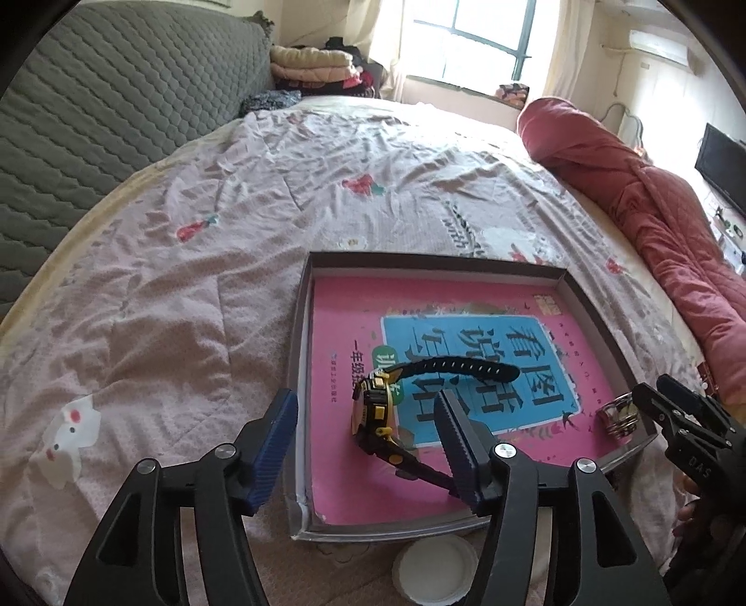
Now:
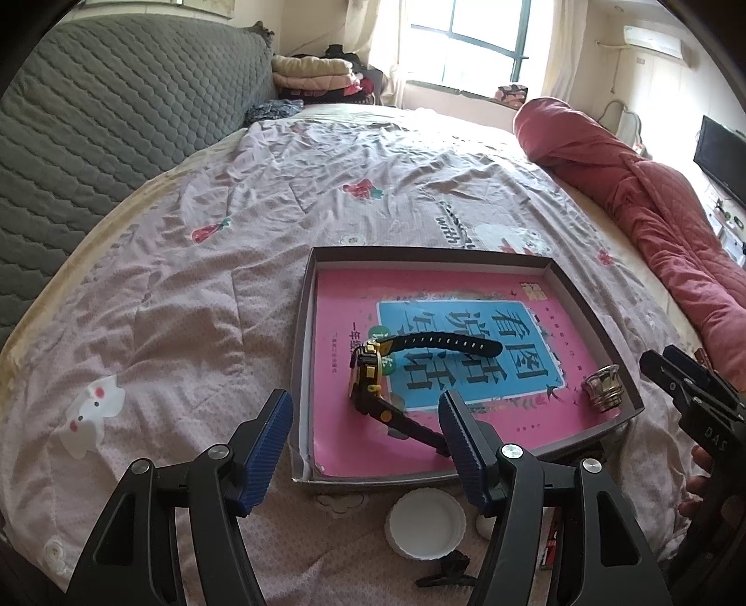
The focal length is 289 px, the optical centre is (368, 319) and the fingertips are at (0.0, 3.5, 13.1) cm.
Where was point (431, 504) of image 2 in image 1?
[443, 546]
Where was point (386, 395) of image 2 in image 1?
[395, 432]
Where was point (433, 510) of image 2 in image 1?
[445, 552]
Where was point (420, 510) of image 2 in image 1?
[431, 553]
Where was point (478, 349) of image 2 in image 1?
[493, 374]
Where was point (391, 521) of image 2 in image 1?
[399, 566]
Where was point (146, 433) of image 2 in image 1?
[124, 467]
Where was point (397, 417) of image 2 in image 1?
[408, 461]
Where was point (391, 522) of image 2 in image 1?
[399, 567]
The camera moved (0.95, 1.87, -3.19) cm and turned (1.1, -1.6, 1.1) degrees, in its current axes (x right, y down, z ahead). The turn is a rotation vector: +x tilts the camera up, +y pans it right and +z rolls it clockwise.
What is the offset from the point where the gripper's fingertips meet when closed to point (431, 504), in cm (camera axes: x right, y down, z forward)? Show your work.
In image 1: (443, 546)
Lens distortion: too large to triangulate
Depth ≈ 15.0 cm
Right of the camera ≈ 4.0 cm
Down from the camera ≈ 11.5 cm
Offset = (right, down, depth) − fingertips = (4.0, 11.5, 15.0) − (0.0, 3.5, 13.1) = (4.0, 8.0, 1.9) cm
Between the fingers? no
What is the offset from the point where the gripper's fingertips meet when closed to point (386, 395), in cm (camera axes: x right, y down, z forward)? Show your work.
In image 1: (395, 432)
Lens distortion: too large to triangulate
Depth ≈ 20.9 cm
Right of the camera = (x − centre x) × depth ÷ focal length = (386 − 368) × 20.9 ÷ 289 = 1.3 cm
Down from the camera = (y − centre y) × depth ÷ focal length = (395 − 319) × 20.9 ÷ 289 = 5.5 cm
Offset = (right, down, depth) − fingertips = (1.3, 5.5, 20.9) − (0.0, 3.5, 13.1) = (1.3, 2.0, 7.8) cm
Between the fingers? no
